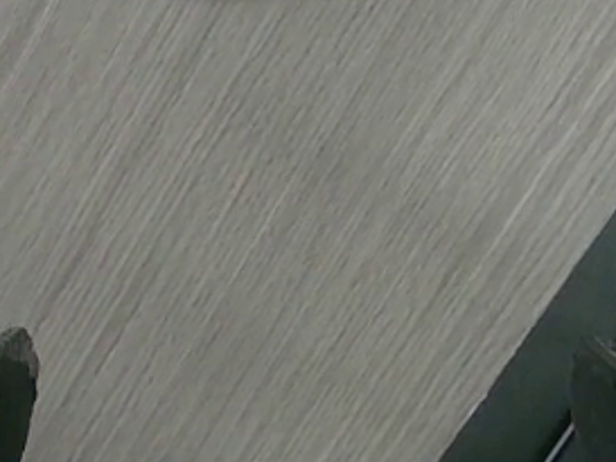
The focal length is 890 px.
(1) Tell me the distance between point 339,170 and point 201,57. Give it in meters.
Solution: 0.068 meters
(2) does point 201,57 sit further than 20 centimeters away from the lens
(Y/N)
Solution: Y
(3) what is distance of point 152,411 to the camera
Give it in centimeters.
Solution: 35.2 centimeters
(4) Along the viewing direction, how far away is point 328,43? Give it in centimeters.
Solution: 33.2 centimeters
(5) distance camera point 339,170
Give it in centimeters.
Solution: 33.4 centimeters
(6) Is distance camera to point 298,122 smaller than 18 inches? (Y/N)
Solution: Y
